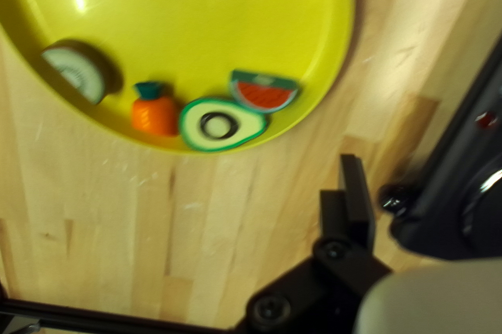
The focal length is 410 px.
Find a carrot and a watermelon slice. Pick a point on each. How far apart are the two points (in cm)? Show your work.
Carrot: pixel (153, 107), depth: about 31.7 cm
Watermelon slice: pixel (263, 91), depth: about 31.7 cm
Gap in the image plane: about 8.6 cm
Depth gap = 31.7 - 31.7 = 0.0 cm
Straight-line distance = sqrt(gap in the image plane^2 + depth gap^2) = sqrt(8.6^2 + 0.0^2) = 8.6 cm
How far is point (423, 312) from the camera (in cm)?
6.9
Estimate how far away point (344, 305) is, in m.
0.103
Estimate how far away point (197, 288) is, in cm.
49.5
